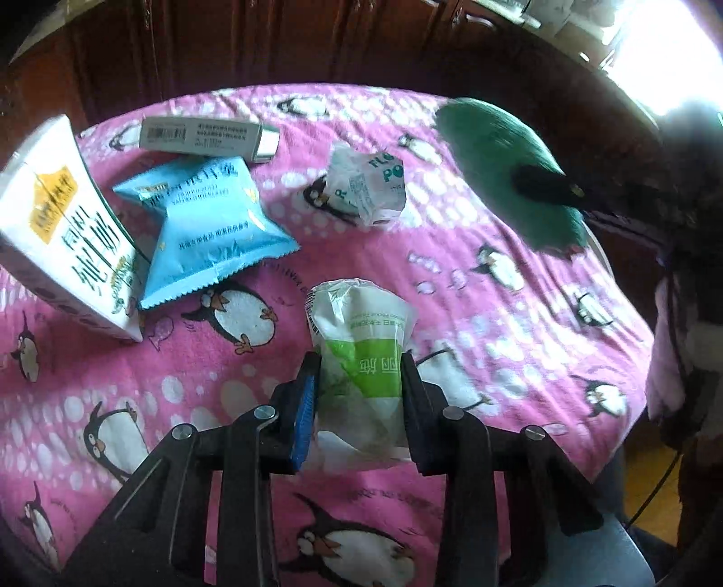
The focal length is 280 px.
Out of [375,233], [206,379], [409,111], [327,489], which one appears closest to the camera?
[327,489]

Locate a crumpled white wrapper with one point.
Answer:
[366, 181]

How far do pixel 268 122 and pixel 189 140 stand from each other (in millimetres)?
95

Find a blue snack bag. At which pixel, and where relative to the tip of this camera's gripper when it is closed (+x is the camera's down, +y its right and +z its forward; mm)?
(208, 226), offset (-69, -72, -12)

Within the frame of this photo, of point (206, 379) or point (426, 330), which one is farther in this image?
point (426, 330)

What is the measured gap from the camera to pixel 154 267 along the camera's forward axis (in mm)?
106

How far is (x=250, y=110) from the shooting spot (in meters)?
0.216

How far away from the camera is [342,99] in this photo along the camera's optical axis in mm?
253

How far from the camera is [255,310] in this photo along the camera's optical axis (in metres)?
0.147

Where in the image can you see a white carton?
(63, 235)

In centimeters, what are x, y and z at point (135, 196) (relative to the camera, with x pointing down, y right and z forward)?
(-5.9, -13.1, 11.7)

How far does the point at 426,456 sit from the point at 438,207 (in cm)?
19.0

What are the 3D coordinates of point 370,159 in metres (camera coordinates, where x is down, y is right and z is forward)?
(-0.084, 0.008, 0.157)

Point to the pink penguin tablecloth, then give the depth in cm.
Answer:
(497, 339), 17.2 cm

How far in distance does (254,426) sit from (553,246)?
0.164 m

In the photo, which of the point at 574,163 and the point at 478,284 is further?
the point at 574,163

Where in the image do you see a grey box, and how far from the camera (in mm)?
[204, 136], 141 mm

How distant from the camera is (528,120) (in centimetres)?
96.5

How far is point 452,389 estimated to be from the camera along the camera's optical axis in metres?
0.151

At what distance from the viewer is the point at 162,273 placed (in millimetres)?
108

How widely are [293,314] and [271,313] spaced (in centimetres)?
1.2

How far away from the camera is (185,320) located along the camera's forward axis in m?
0.134
